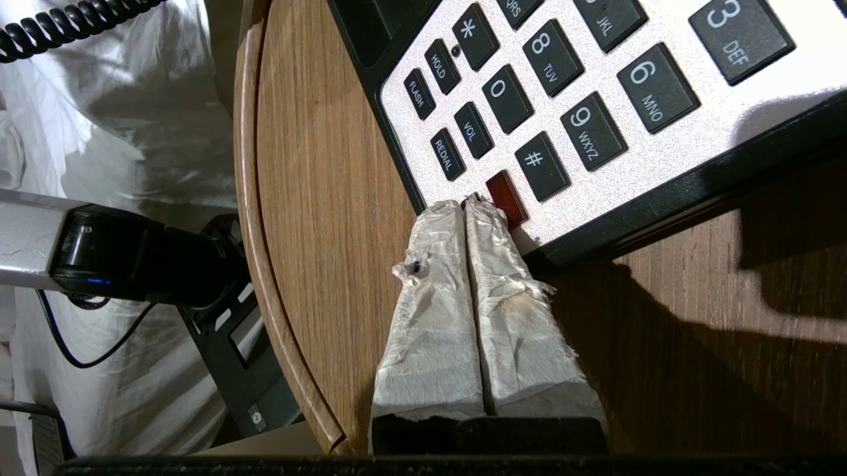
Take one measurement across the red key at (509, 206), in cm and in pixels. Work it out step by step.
Actual size ≈ 1.5 cm
Edge pixels: (495, 176), (519, 226)
Apparent size = √((519 - 495)² + (226 - 176)²) = 55 px
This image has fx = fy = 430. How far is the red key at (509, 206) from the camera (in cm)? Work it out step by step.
Depth = focal length · actual size / apparent size = 430 · 1.5 / 55 = 11.7 cm
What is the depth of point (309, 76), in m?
0.24
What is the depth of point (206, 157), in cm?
54.4
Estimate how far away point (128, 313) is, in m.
0.67
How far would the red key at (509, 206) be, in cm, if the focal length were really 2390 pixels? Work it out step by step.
Depth = focal length · actual size / apparent size = 2390 · 1.5 / 55 = 65.2 cm
